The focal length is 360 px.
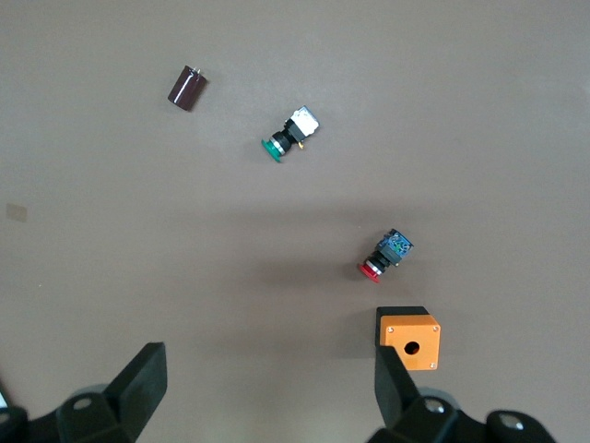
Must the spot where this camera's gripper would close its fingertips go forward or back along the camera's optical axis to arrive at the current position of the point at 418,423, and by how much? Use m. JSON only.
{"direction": "back", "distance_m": 0.066}

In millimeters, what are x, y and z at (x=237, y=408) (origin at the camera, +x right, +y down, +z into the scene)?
(-101, 313, 599)

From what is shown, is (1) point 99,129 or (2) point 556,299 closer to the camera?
(1) point 99,129

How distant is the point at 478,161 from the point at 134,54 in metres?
0.506

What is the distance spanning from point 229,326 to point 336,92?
0.388 meters

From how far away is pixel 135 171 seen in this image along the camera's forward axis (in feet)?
1.686

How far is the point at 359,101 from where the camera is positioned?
49.5 centimetres

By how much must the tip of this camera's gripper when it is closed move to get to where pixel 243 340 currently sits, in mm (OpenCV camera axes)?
(-75, 128, 408)

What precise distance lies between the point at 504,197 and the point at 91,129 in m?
0.606

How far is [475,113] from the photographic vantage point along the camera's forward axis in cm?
49.9

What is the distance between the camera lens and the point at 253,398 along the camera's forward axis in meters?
0.594

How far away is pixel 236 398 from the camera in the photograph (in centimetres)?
59.4

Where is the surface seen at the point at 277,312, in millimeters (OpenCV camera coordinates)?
(-30, 141, 561)

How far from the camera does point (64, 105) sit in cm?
49.5

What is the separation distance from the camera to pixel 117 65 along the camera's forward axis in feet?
1.588

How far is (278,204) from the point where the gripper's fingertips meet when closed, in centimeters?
37.2

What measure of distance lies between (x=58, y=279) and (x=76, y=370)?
0.523 ft

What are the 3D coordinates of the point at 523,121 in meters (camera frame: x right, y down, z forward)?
(0.320, -0.144, 0.502)

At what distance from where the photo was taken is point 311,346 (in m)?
0.574

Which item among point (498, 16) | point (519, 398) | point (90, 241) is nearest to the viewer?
point (498, 16)

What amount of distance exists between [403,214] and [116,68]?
1.487 ft

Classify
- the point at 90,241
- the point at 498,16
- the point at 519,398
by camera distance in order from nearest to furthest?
the point at 498,16
the point at 90,241
the point at 519,398

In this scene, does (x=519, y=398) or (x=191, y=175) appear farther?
(x=519, y=398)

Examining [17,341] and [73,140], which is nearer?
[73,140]

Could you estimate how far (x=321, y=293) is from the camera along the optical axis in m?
0.555

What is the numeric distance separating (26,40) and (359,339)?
643 millimetres

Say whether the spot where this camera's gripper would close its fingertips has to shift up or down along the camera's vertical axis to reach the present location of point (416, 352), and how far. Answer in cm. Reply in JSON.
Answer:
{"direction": "down", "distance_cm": 12.5}
